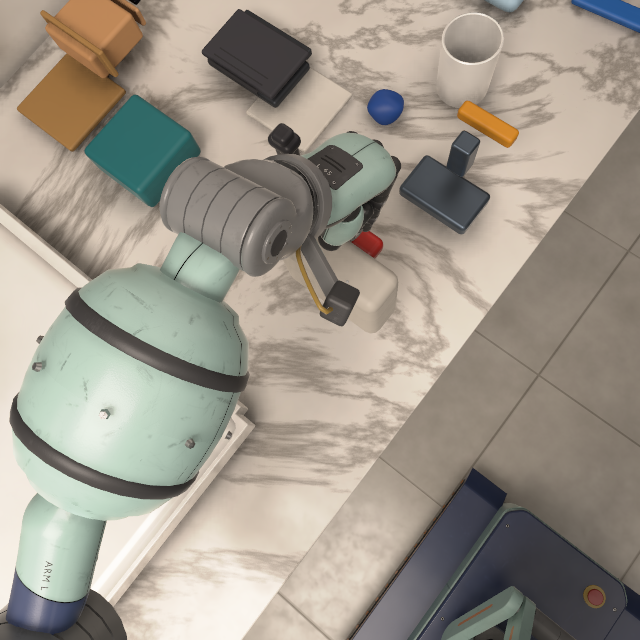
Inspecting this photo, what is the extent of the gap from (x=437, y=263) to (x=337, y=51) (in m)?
0.349

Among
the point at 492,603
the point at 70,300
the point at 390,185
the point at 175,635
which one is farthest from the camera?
the point at 492,603

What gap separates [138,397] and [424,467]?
4.407 feet

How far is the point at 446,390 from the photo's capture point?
1.561 metres

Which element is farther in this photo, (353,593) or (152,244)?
(353,593)

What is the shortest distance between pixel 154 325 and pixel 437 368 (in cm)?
46.3

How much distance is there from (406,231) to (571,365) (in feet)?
3.371

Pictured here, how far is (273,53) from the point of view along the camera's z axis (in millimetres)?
759

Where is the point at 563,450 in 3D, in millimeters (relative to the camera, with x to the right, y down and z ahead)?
(654, 351, 1494)

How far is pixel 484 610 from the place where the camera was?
1.088 meters

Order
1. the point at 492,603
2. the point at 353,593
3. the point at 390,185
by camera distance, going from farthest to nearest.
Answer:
the point at 353,593
the point at 492,603
the point at 390,185

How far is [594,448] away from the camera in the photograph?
58.55 inches

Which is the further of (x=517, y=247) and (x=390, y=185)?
(x=517, y=247)

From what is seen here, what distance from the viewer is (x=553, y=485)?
4.848ft

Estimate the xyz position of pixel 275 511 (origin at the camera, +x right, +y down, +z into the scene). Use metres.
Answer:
(-0.054, 0.231, 0.670)

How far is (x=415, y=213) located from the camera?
28.93 inches

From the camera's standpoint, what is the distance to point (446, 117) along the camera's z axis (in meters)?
0.761

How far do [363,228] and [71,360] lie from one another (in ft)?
1.048

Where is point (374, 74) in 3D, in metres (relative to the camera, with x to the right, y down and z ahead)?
(0.077, -0.348, 0.787)

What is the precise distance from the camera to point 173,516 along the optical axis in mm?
627

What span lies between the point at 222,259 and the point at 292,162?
97 millimetres

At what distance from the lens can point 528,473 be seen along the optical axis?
4.891 feet

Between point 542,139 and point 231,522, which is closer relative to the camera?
point 231,522
